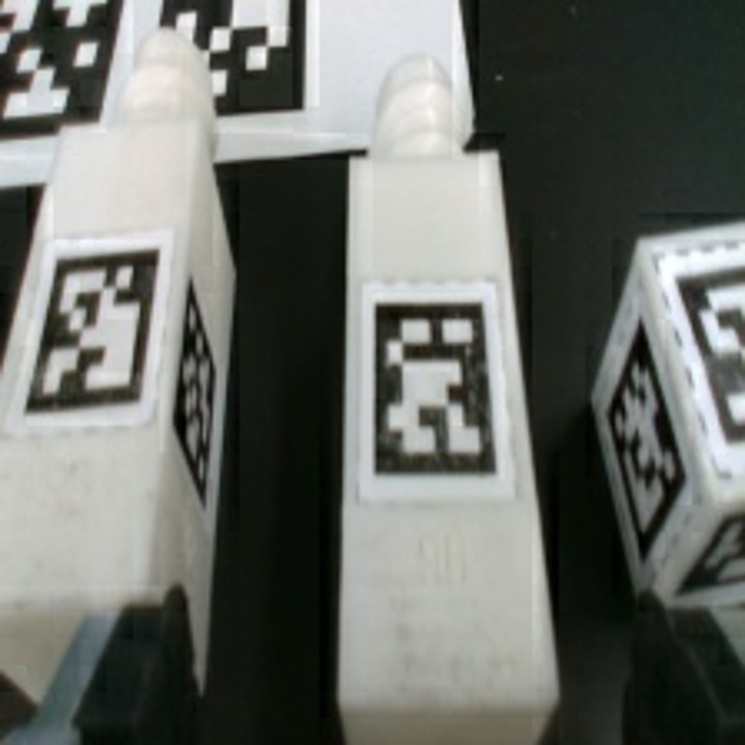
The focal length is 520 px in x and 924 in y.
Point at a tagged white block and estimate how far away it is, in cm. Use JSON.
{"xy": [447, 633], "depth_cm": 7.4}
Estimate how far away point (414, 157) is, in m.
0.107
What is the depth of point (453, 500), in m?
0.082
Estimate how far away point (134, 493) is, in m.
0.084
